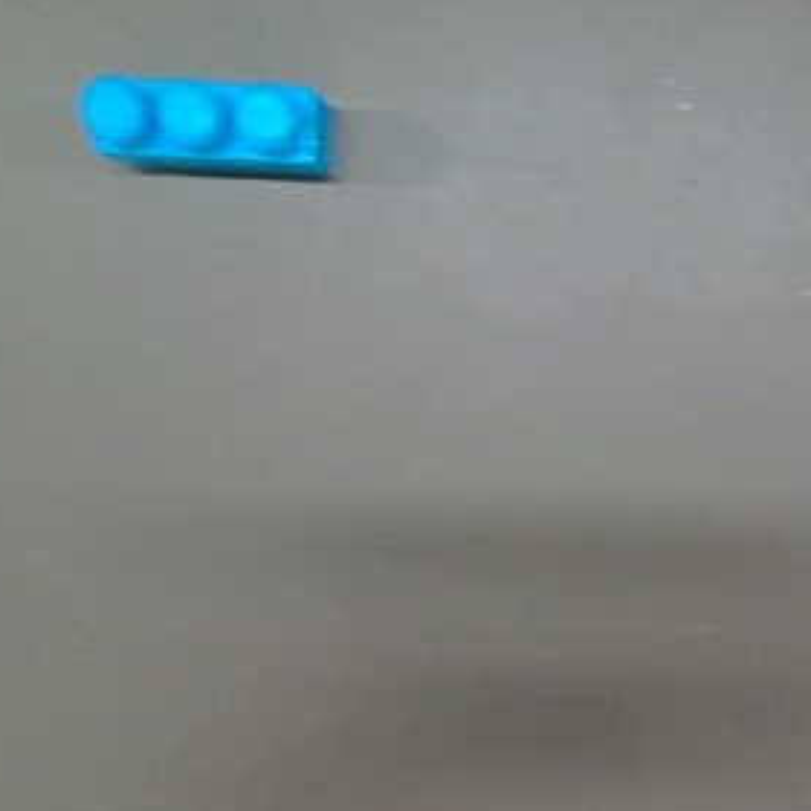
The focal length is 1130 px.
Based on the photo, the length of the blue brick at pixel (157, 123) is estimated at 10 cm.
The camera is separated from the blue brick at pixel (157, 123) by 47 cm.
